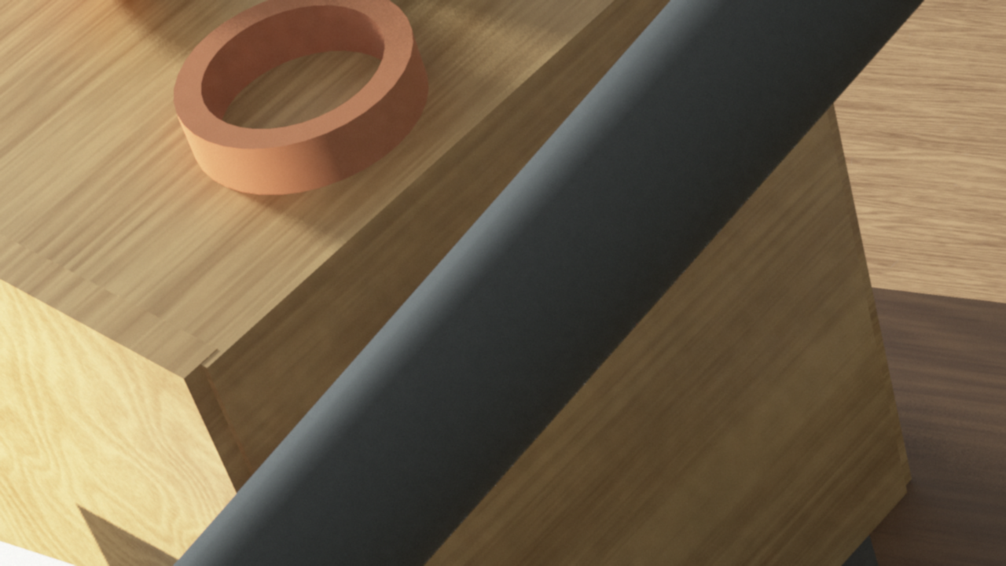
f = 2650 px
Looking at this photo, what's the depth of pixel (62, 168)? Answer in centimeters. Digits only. 108.0
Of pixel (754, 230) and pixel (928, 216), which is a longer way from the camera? pixel (928, 216)
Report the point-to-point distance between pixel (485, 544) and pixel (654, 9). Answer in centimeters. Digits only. 23.8
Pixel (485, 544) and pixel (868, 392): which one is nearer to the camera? pixel (485, 544)
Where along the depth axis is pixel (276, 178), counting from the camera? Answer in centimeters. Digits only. 102.8
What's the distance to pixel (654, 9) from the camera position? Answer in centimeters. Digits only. 109.3
